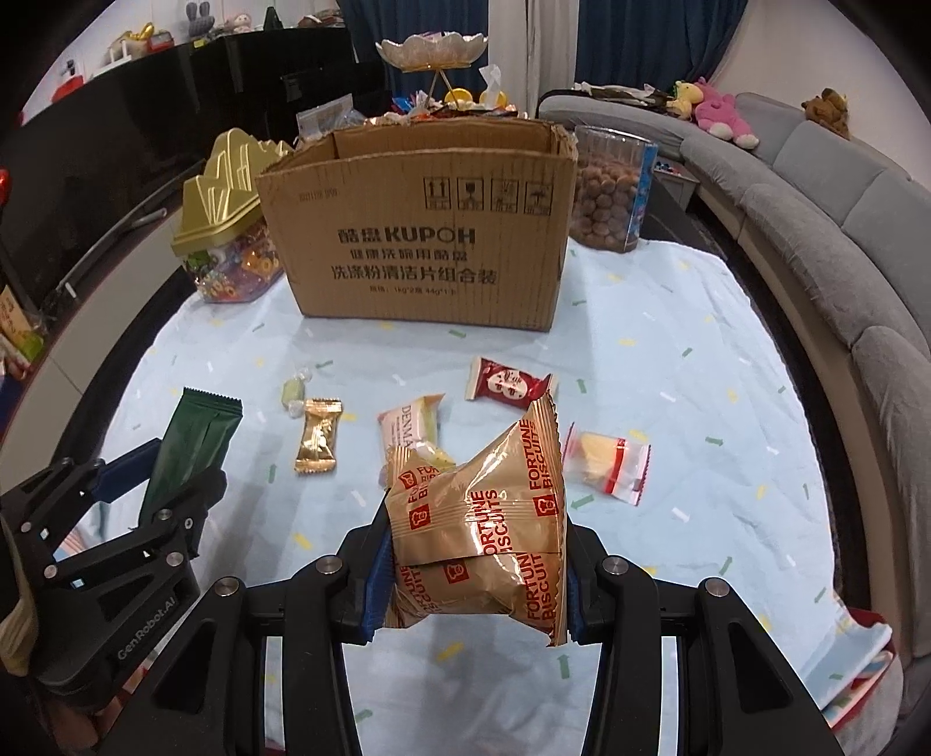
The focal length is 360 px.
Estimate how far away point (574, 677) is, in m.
0.14
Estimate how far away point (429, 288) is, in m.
0.27
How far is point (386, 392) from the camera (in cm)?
26.1
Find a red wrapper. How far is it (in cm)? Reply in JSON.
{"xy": [505, 384], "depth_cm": 24.1}
